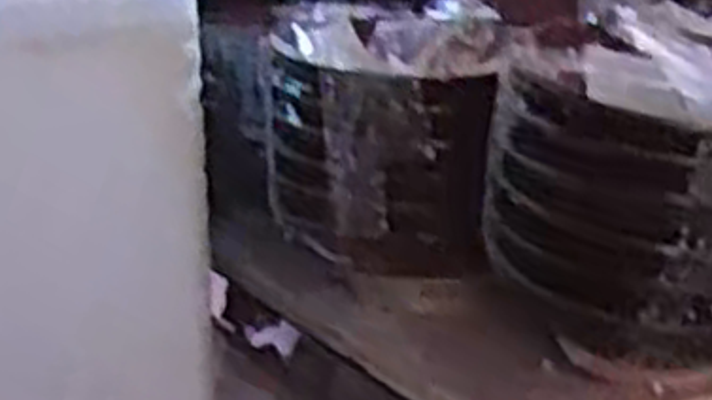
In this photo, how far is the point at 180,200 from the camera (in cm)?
73.7

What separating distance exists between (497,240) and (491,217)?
11 mm

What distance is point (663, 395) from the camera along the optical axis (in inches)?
25.65

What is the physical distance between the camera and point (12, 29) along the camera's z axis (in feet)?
2.373

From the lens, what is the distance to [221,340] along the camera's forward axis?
107.1 cm

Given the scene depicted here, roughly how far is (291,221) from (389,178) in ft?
0.291

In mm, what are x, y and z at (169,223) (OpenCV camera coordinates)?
(-96, 12, 738)

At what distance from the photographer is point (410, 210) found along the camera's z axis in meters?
0.718

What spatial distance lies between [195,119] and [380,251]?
11.6 cm

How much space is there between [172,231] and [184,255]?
0.014 meters

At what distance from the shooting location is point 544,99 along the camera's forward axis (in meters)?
0.618

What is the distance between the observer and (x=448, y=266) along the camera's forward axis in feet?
2.373

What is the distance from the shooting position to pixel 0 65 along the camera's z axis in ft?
2.368

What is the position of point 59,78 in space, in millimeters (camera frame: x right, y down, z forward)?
(-154, -63, 738)

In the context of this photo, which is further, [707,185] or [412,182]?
[412,182]

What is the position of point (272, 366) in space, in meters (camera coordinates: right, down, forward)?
(-0.063, 0.126, 1.089)

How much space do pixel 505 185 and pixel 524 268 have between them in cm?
3.9

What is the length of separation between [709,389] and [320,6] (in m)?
0.449

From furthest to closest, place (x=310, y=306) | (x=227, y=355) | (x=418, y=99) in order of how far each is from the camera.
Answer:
(x=227, y=355) → (x=310, y=306) → (x=418, y=99)

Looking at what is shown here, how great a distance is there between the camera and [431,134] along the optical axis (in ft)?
2.338

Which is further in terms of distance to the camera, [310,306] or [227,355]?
[227,355]

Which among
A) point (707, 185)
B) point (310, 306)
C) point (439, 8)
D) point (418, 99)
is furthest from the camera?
point (439, 8)

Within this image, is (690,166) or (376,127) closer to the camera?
(690,166)
